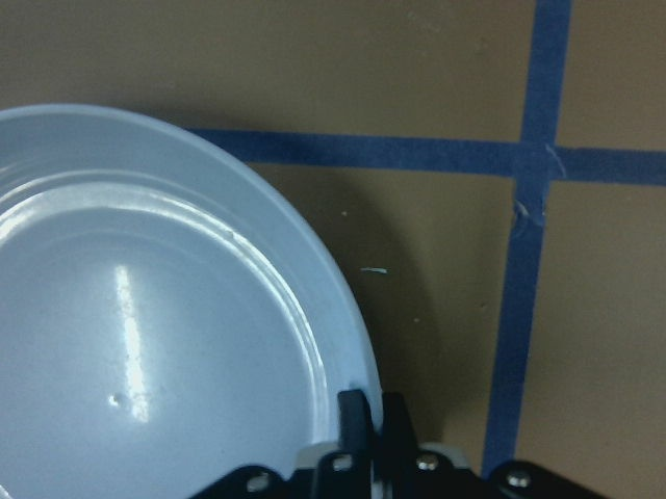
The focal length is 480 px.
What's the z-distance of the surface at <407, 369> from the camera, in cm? 15.6 centimeters.
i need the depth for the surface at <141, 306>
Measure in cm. 16.1 centimeters.
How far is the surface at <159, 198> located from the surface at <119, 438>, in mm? 87 millimeters.
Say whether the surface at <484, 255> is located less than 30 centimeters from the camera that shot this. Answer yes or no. Yes.
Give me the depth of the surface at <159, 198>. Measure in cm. 15.2 centimeters.
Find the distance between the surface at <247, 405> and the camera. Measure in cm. 16.1 centimeters.
